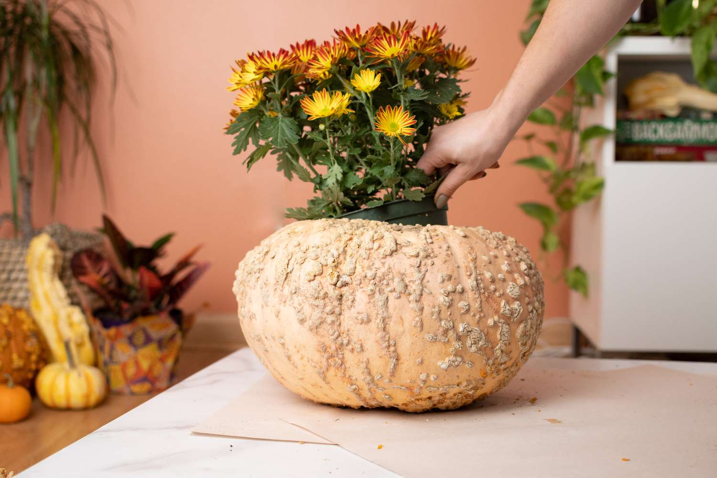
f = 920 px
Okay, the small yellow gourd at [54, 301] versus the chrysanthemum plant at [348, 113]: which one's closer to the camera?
the chrysanthemum plant
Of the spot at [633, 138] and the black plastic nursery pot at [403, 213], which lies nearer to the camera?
the black plastic nursery pot at [403, 213]
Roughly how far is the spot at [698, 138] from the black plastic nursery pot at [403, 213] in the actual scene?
0.95m
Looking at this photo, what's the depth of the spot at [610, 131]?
1.71m
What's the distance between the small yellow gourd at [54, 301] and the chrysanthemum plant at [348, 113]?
1.04m
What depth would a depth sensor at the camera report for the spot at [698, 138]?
1.71m
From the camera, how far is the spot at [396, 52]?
0.92m
